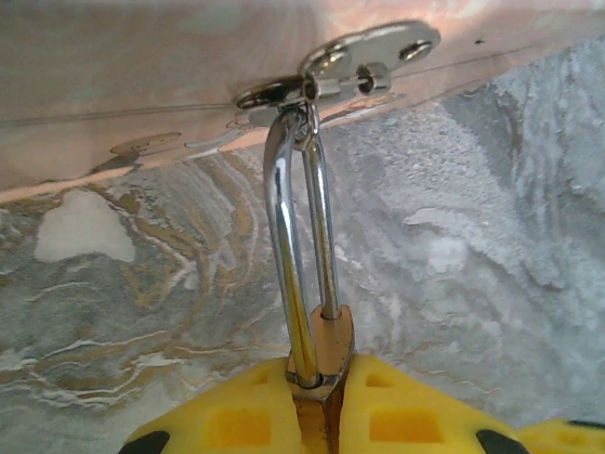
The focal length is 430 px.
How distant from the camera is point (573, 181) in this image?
24.0 centimetres

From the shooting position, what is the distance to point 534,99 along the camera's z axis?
8.92 inches

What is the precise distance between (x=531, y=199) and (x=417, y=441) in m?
0.182

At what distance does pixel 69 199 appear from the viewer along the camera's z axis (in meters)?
0.104

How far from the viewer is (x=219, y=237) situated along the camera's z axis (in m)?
0.123

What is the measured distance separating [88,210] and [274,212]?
6.0 centimetres

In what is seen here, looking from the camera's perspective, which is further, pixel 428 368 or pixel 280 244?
pixel 428 368

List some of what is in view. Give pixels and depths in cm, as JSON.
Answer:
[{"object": "small brass padlock", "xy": [333, 340], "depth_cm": 8.9}]

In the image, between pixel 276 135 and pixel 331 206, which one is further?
pixel 331 206

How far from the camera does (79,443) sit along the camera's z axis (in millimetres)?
99

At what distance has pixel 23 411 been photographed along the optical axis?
0.309 feet

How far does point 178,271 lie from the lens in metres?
0.116

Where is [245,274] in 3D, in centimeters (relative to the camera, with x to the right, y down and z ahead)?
(-1.7, 1.4, 12.6)

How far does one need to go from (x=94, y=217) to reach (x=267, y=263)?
0.049 meters

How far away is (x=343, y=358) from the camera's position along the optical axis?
8.5 cm

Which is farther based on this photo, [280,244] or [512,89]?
[512,89]

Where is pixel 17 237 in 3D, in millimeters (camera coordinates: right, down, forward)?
(-65, 2, 97)

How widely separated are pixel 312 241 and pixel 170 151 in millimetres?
56
